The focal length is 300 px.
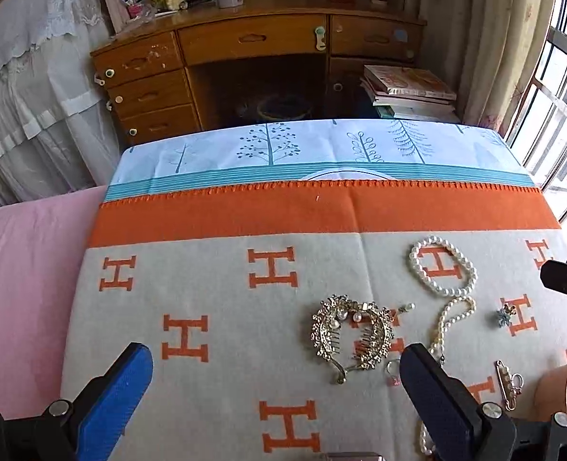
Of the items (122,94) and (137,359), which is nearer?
(137,359)

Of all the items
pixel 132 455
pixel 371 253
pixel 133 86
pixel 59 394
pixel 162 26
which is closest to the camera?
pixel 132 455

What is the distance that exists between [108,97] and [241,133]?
0.971 meters

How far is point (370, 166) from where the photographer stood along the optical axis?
1.197ft

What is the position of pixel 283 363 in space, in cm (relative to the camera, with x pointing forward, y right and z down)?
(22.8, 0.1, 11.1)

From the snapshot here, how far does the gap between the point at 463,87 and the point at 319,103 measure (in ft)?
2.101

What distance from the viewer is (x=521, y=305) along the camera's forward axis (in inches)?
9.38

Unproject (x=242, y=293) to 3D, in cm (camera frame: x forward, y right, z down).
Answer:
(26.9, -3.8, 5.8)

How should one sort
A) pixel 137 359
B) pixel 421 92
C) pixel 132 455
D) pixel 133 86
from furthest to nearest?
pixel 133 86
pixel 421 92
pixel 132 455
pixel 137 359

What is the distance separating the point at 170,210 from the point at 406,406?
12.80 inches

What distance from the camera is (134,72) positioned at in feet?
2.837

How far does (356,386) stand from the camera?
0.212 metres

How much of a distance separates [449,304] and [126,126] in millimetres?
1247

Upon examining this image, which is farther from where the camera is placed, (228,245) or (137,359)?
(228,245)

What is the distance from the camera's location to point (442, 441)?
64mm

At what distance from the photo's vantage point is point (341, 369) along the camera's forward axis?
217mm

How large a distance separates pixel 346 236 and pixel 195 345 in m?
0.183

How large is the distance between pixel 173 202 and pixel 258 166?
0.116 meters

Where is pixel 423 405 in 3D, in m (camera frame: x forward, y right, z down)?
(0.082, 0.050, 0.059)

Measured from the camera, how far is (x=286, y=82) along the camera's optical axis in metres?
1.117

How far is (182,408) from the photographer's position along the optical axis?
0.206 metres

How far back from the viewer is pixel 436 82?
29.64 inches

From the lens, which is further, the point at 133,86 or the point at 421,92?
the point at 133,86
